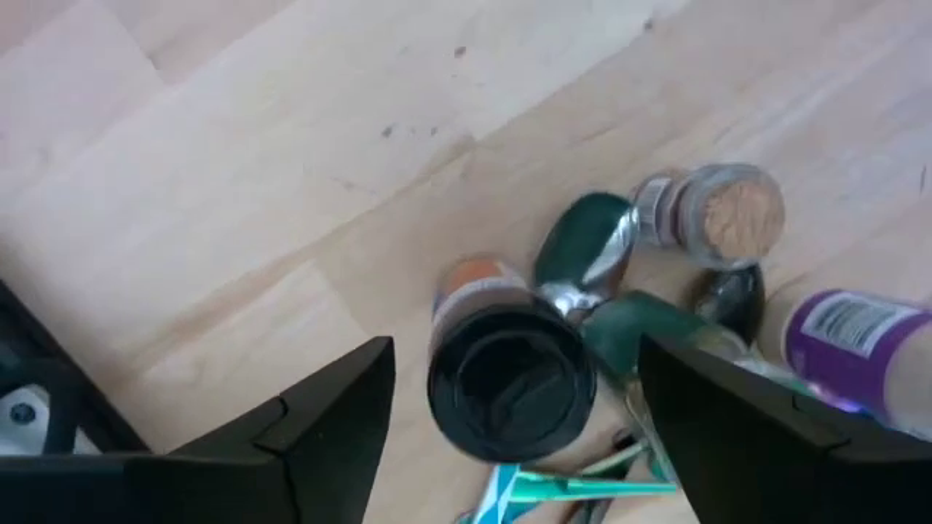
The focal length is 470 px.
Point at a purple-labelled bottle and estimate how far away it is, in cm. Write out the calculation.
Location: (858, 331)
Edge pixels: (842, 397), (868, 293)
Apparent size = √((868 − 842)² + (397 − 293)²) = 107 px
Physical size ≈ 4.5 cm
Distance from the camera = focal length × physical size ÷ apparent size = 470 × 4.5 ÷ 107 = 19.8 cm
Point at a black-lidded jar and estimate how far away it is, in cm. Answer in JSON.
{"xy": [510, 382], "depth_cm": 12.1}
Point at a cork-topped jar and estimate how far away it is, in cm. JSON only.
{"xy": [724, 217], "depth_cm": 16.9}
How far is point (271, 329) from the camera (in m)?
0.223
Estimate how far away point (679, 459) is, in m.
0.089
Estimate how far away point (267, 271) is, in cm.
21.9
